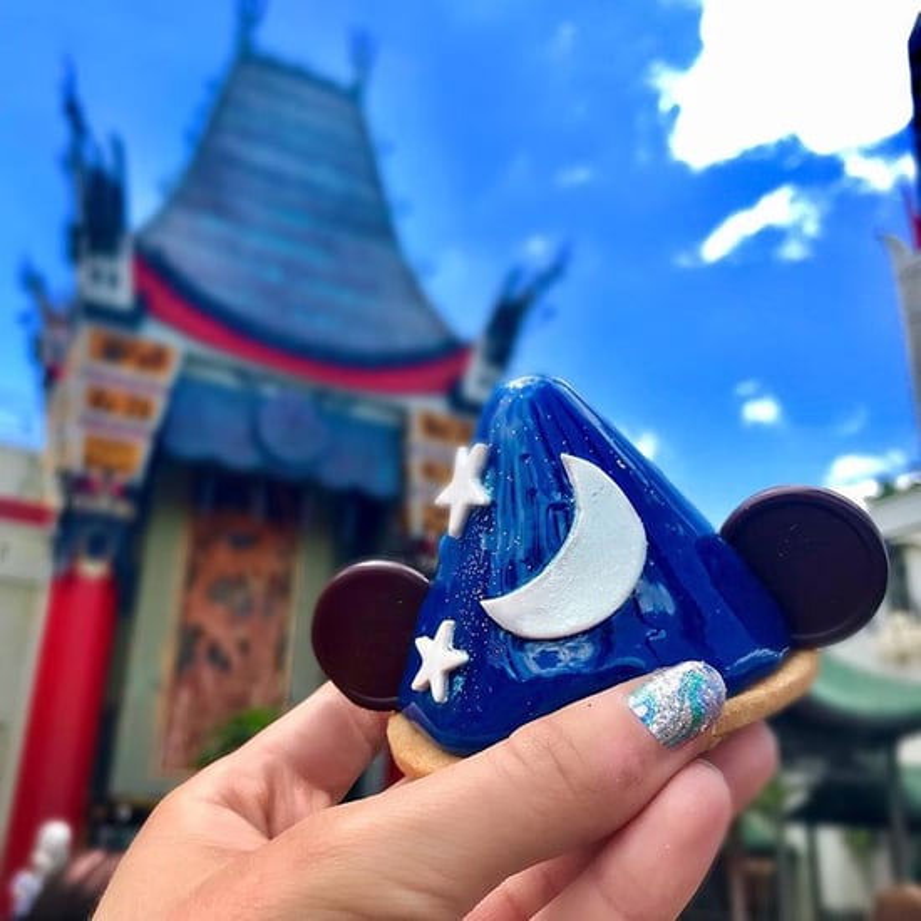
Let me know the length of the sorcerer mickey hat cookie. Report lengths in inches. Tell me briefly. -> About 3 inches.
The cookie base is how far from the camera? Report lengths in inches. Tell me briefly. -> About 9 inches from the camera.
Bigger in real life: the white fondant star at (464, 488) or the cookie base? Answer in a sentence. -> The cookie base is physically larger.
Depth to the white fondant moon, please. Report lengths in inches. Answer in a sentence. -> Its depth is about 9 inches.
In this picture, how far from the camera is the white fondant star at (464, 488)? Report lengths in inches. Answer in a sentence. -> The camera is 10 inches from the white fondant star at (464, 488).
How far is the white fondant moon at (580, 565) from the white fondant star at (464, 488)? Report lengths in inches. Tell me briefly. -> Just about 1 inch.
